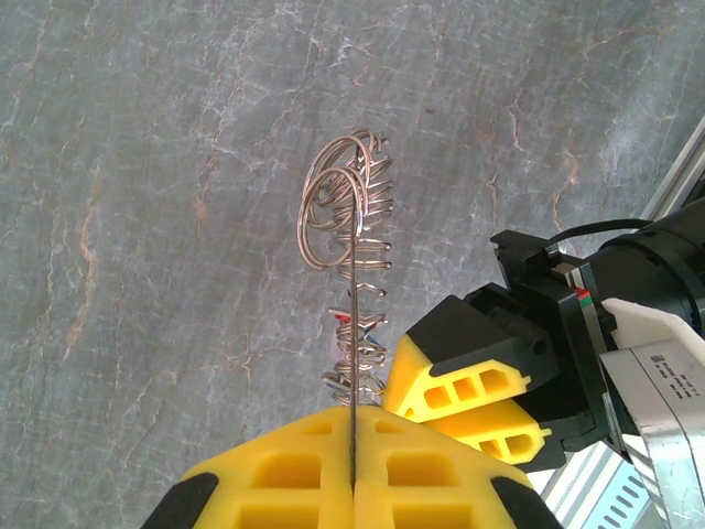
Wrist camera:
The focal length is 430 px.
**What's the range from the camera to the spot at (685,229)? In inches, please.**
7.7

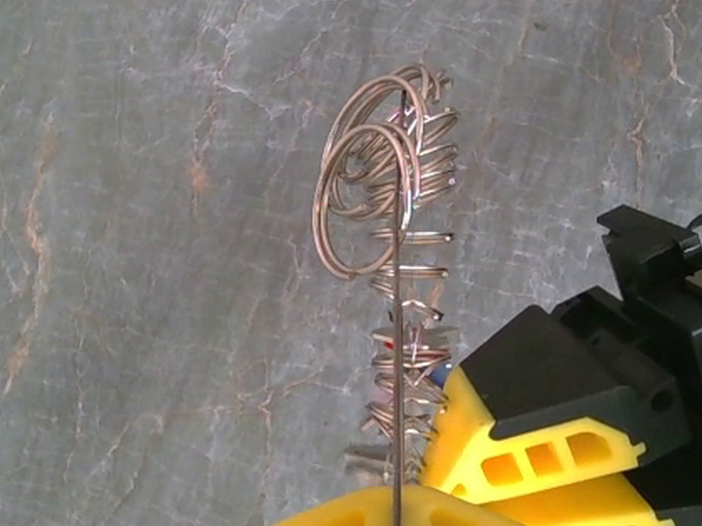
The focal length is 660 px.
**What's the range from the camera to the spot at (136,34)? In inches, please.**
17.1

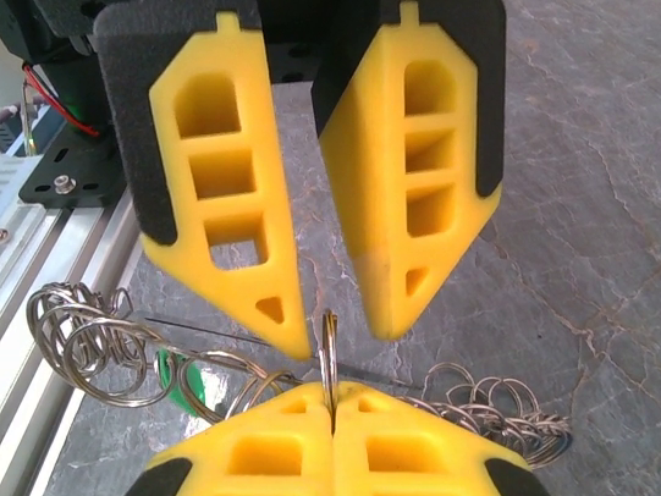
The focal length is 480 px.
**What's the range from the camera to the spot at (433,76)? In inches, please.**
3.6

